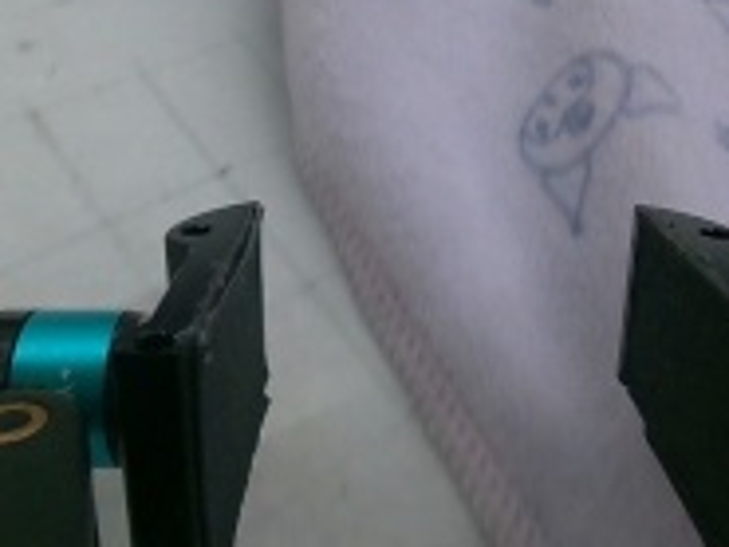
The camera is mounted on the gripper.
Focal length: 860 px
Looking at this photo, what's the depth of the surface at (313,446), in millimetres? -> 114 mm
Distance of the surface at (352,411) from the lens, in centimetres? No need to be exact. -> 12 cm
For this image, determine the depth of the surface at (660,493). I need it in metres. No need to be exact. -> 0.10 m
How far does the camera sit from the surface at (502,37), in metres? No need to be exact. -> 0.16 m
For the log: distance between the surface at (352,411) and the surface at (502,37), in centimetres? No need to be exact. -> 8 cm
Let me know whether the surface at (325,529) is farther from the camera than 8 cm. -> yes
